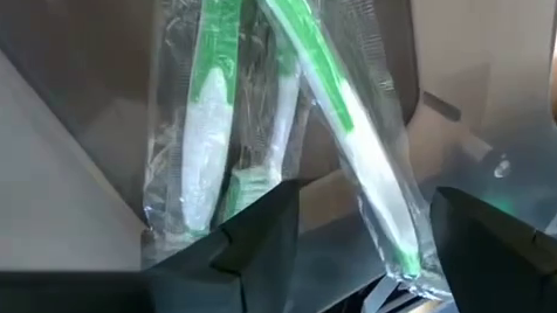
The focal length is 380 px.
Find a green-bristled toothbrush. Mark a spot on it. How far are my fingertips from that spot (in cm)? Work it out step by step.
Where the fingertips would meet: at (367, 195), depth ≈ 10.9 cm
Green-bristled toothbrush: at (208, 118), depth ≈ 11.9 cm
Ahead = object depth - fingertip depth = 11.9 - 10.9 = 1.0 cm
Right of the fingertips ≈ -4.9 cm
Down from the fingertips ≈ -2.2 cm
Straight-line distance = sqrt(ahead^2 + right^2 + down^2) = sqrt(1.0^2 + (-4.9)^2 + (-2.2)^2) = 5.5 cm
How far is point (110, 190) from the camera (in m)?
0.127
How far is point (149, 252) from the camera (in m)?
0.142
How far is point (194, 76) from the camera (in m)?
0.115
